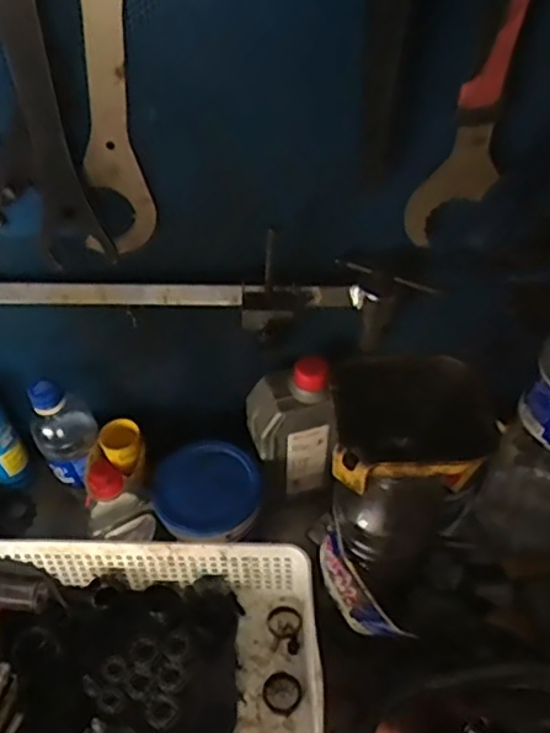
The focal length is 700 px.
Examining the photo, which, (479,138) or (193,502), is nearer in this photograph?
(479,138)

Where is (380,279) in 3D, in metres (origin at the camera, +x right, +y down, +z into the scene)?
(0.087, -0.071, 0.595)

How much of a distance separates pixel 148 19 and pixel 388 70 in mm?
203

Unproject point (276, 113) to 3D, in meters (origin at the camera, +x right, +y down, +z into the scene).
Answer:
(0.000, -0.193, 0.554)

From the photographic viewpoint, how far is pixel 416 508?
0.484 meters

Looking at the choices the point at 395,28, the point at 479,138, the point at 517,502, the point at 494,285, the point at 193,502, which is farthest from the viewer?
the point at 517,502

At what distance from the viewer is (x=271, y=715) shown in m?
0.589

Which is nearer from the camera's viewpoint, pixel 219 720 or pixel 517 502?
pixel 219 720

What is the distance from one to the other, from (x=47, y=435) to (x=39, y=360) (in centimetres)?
7.4

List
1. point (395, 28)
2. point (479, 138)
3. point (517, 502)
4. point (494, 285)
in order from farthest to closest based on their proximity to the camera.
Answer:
point (517, 502) → point (494, 285) → point (479, 138) → point (395, 28)

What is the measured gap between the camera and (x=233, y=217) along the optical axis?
0.629 m

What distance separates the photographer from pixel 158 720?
584 mm

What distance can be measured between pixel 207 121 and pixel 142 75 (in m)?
0.064

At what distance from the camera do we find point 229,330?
0.677m

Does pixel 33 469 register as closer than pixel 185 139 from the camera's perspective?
No

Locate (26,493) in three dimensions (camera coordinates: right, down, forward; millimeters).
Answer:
(-278, 142, 751)

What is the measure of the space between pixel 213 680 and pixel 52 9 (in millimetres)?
533

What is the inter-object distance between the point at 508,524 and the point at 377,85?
43.5 centimetres

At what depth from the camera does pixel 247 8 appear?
0.506m

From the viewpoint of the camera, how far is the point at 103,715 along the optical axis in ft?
1.922

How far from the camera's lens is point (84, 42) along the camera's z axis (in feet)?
1.518

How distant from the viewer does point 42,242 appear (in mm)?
545

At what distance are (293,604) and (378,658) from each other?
92 millimetres
